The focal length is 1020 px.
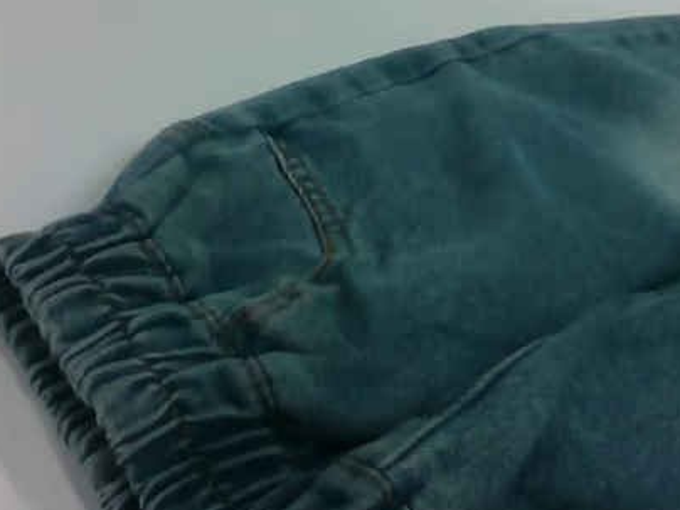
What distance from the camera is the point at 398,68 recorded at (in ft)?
1.380

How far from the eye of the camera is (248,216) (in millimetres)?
340

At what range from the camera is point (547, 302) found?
349 mm

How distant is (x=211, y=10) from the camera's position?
0.424 metres

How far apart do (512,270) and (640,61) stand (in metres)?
0.174

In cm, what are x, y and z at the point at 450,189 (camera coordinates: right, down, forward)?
(4.0, -2.4, 37.6)

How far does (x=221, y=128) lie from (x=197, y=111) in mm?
17

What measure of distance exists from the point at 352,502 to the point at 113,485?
0.063 metres

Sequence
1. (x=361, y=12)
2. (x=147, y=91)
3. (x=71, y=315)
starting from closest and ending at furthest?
(x=71, y=315), (x=147, y=91), (x=361, y=12)

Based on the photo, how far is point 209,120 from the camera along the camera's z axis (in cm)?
36.4

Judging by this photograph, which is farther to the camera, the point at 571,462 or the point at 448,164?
the point at 448,164

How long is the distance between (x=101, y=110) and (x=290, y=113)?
6.9 cm

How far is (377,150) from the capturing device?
1.250ft

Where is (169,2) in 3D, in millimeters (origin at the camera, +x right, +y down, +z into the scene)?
(-70, -104, 420)

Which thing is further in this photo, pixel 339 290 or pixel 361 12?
pixel 361 12

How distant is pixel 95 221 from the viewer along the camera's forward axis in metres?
0.317

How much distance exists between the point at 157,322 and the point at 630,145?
8.72 inches

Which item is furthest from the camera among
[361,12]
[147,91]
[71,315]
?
[361,12]

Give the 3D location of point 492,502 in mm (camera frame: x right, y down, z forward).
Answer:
(41, 66, 278)

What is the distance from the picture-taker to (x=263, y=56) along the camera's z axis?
41.0cm

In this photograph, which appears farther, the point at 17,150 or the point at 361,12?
the point at 361,12

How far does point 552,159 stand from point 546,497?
0.518ft

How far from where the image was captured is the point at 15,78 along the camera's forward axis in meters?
0.359
